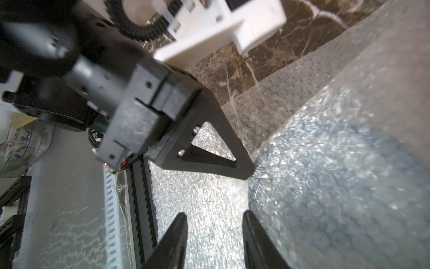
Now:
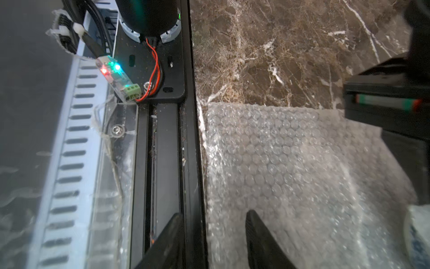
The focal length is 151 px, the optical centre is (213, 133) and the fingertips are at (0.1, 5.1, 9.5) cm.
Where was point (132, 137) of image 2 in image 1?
[125, 188]
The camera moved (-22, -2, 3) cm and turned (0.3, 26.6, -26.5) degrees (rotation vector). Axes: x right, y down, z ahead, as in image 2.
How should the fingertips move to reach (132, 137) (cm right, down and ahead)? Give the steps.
Same point in image 1: (125, 188)
Lens distortion: small
Corrected for the turn = (125, 188) rotated by (-0.3, -26.6, 26.5) degrees = (-49, 127)
Disparity in x = -49 - 132 = -181 px
Pixels from centre = -49 - 213 = -262 px
Depth = (focal length · move right - pixels from centre · move ahead) / disparity = (151 · (-22) - (-262) · 3) / (-181) = (-3322 - (-786)) / (-181) = -2536 / (-181) = 14.0 cm
Right of the camera = (x - centre x) · depth / focal length = (132 - 213) · 14.0 / 151 = -7.5 cm
Down from the camera = (y - centre y) · depth / focal length = (137 - 133) · 14.0 / 151 = 0.4 cm
From the fingertips = (right, down, depth) - fingertips = (-7.5, 0.4, 14.0) - (0.1, 5.1, 9.5) = (-7.6, -4.7, 4.5) cm
Is that point where the fingertips would close? no
